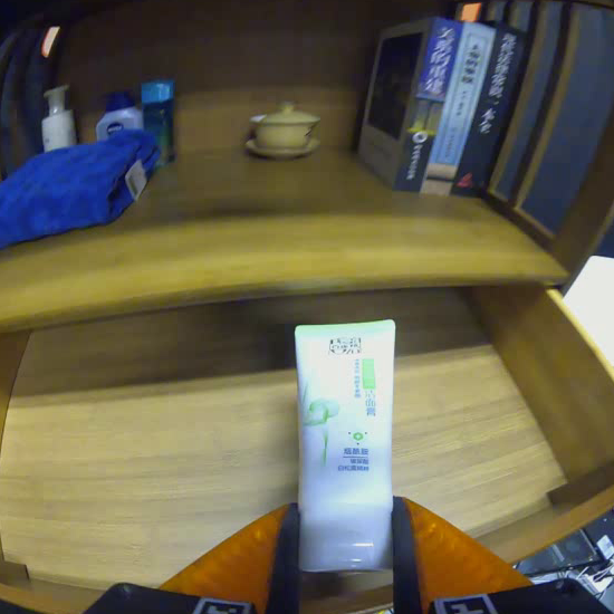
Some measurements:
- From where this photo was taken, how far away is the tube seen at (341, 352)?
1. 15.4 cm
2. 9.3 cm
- 1. 15.4 cm
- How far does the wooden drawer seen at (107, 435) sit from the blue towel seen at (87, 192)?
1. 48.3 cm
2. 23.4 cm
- 2. 23.4 cm
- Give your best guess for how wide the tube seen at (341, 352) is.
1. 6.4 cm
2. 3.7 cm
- 2. 3.7 cm
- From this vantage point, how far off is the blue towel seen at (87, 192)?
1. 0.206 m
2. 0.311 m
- 1. 0.206 m
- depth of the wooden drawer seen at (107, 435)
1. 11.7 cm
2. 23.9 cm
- 2. 23.9 cm
